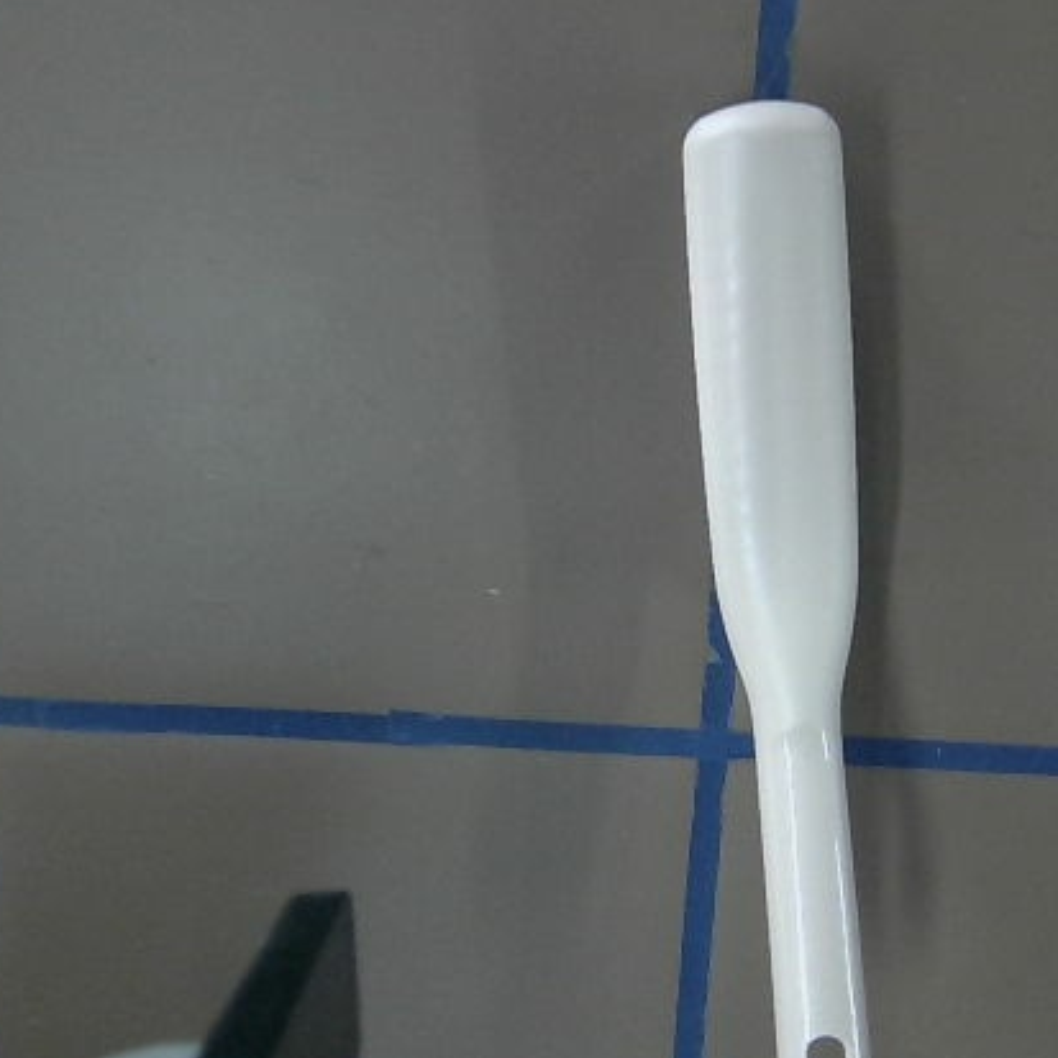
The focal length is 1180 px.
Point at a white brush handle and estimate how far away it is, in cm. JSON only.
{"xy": [762, 160], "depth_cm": 28.0}
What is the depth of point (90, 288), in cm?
34.1
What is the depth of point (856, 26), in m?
0.327
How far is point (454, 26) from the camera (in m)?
0.326
